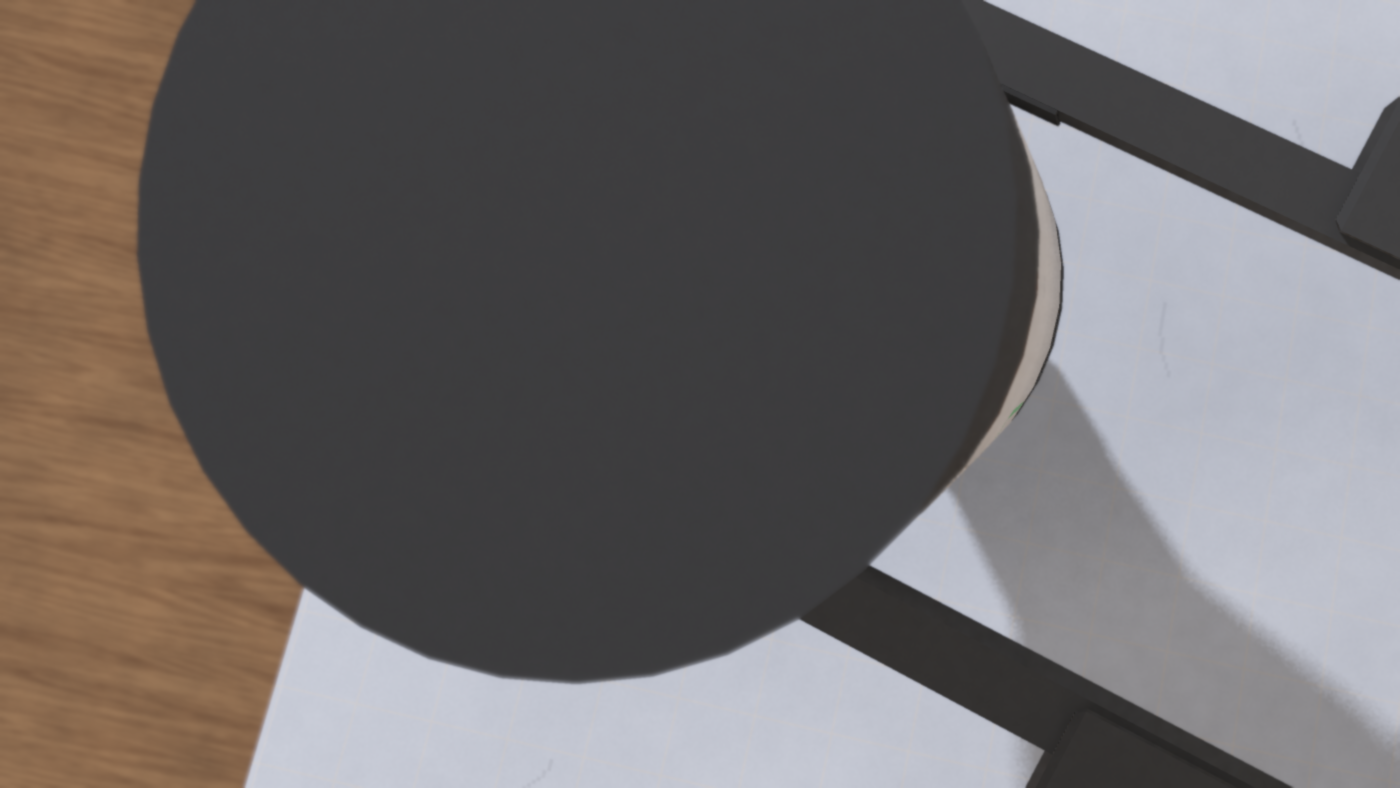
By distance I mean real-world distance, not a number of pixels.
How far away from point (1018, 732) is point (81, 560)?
1058 millimetres

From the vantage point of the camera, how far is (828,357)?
0.117 meters

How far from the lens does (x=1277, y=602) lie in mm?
354

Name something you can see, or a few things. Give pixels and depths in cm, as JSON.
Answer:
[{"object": "bottle", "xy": [588, 305], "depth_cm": 12.0}]

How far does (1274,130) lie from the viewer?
383mm

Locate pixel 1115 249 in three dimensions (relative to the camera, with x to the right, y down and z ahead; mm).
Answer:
(85, -29, 375)

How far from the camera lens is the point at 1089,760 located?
0.721 feet

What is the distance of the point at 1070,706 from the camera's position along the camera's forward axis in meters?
0.222

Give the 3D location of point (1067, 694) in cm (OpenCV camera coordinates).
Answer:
(4.4, 3.6, 22.2)

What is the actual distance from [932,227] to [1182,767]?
0.405 ft

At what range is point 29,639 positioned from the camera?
3.839ft

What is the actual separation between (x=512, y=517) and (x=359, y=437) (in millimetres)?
12

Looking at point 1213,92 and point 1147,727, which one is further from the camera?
point 1213,92

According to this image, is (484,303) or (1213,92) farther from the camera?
(1213,92)

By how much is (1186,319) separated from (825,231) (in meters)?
0.269

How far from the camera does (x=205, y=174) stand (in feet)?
0.413

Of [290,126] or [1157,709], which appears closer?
[290,126]

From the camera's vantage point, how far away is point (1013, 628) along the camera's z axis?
352 mm
